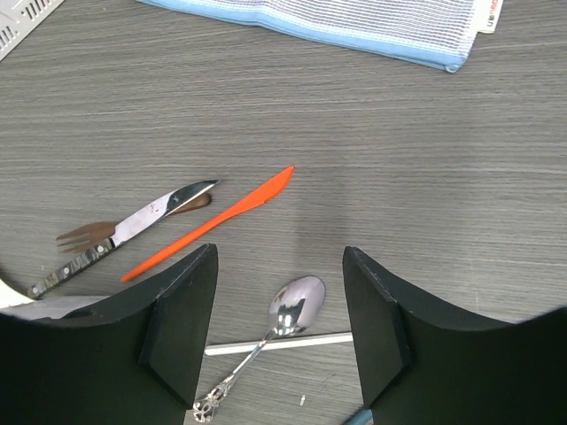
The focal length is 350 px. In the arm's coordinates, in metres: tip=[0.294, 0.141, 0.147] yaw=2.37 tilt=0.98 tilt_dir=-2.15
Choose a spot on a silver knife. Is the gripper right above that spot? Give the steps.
Silver knife: pixel (162, 207)
Where the gripper would land: (327, 247)
Offset right in the image ≈ -0.141 m
Offset up in the image ≈ 0.033 m
Image right, in the arm's axes = (cos(yaw), sin(yaw)) = (cos(2.37), sin(2.37)) = (-0.717, 0.697)
Image up, in the arm's axes = (-sin(yaw), cos(yaw)) = (-0.697, -0.717)
Move = offset right × image right + offset up × image up = -0.141 × (-0.717, 0.697) + 0.033 × (-0.697, -0.717) = (0.078, -0.122) m
Target = tip + move = (0.294, 0.141) + (0.078, -0.122) = (0.372, 0.019) m
Distance to move = √(0.078² + (-0.122)²) = 0.145 m
Lined up (within 0.02 m)? 0.145 ≥ 0.02, so no
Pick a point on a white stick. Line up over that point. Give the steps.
White stick: pixel (320, 340)
Where the gripper would land: (327, 247)
Offset right in the image ≈ -0.005 m
Offset up in the image ≈ -0.072 m
Image right, in the arm's axes = (cos(yaw), sin(yaw)) = (cos(2.37), sin(2.37)) = (-0.717, 0.697)
Image up, in the arm's axes = (-sin(yaw), cos(yaw)) = (-0.697, -0.717)
Move = offset right × image right + offset up × image up = -0.005 × (-0.717, 0.697) + (-0.072) × (-0.697, -0.717) = (0.054, 0.048) m
Target = tip + move = (0.294, 0.141) + (0.054, 0.048) = (0.348, 0.189) m
Distance to move = √(0.054² + 0.048²) = 0.072 m
Already lined up (within 0.02 m)? 0.072 ≥ 0.02, so no
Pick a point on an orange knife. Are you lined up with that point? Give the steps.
Orange knife: pixel (270, 189)
Where the gripper would land: (327, 247)
Offset right in the image ≈ -0.046 m
Offset up in the image ≈ 0.047 m
Image right, in the arm's axes = (cos(yaw), sin(yaw)) = (cos(2.37), sin(2.37)) = (-0.717, 0.697)
Image up, in the arm's axes = (-sin(yaw), cos(yaw)) = (-0.697, -0.717)
Move = offset right × image right + offset up × image up = -0.046 × (-0.717, 0.697) + 0.047 × (-0.697, -0.717) = (0.000, -0.066) m
Target = tip + move = (0.294, 0.141) + (0.000, -0.066) = (0.294, 0.075) m
Distance to move = √(0.000² + (-0.066)²) = 0.066 m
Lined up (within 0.02 m)? 0.066 ≥ 0.02, so no
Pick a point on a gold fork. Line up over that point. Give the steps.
Gold fork: pixel (85, 236)
Where the gripper would land: (327, 247)
Offset right in the image ≈ -0.231 m
Offset up in the image ≈ 0.008 m
Image right, in the arm's axes = (cos(yaw), sin(yaw)) = (cos(2.37), sin(2.37)) = (-0.717, 0.697)
Image up, in the arm's axes = (-sin(yaw), cos(yaw)) = (-0.697, -0.717)
Move = offset right × image right + offset up × image up = -0.231 × (-0.717, 0.697) + 0.008 × (-0.697, -0.717) = (0.160, -0.167) m
Target = tip + move = (0.294, 0.141) + (0.160, -0.167) = (0.454, -0.026) m
Distance to move = √(0.160² + (-0.167)²) = 0.231 m
Already lined up (within 0.02 m)? 0.231 ≥ 0.02, so no
